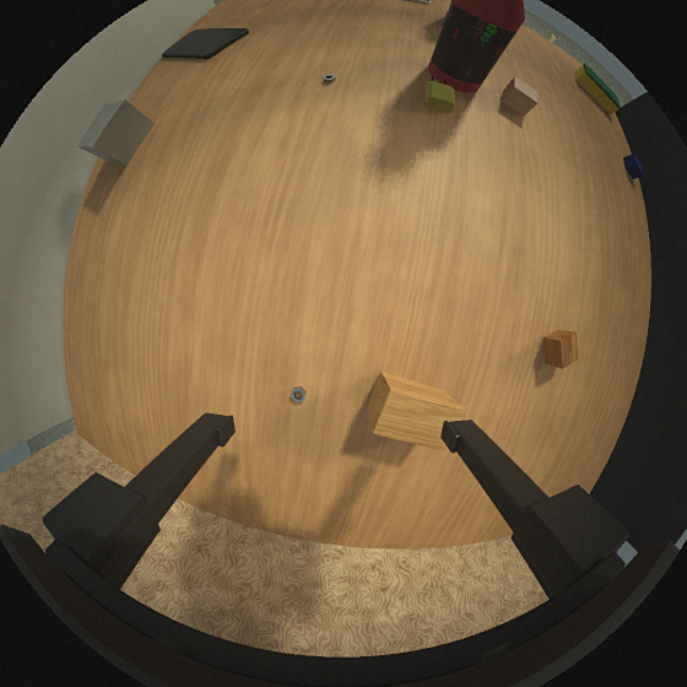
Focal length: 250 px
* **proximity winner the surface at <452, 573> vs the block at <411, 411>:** the block at <411, 411>
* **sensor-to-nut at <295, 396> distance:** 171 millimetres
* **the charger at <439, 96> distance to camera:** 119 millimetres
